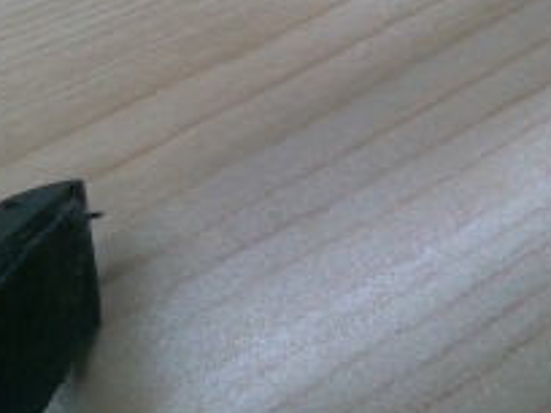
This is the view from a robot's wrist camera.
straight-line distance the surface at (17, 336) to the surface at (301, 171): 2 in
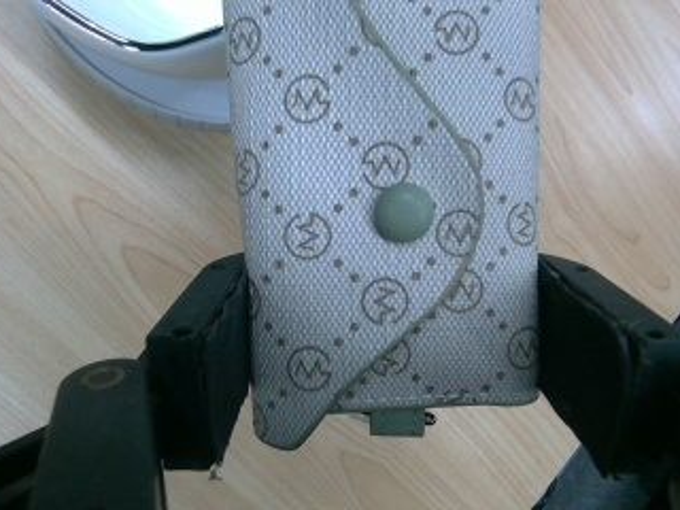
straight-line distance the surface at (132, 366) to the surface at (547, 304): 3 in
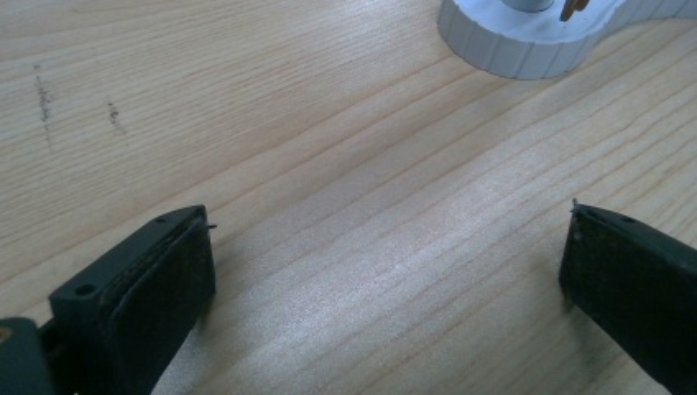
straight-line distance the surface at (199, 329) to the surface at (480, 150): 4 in
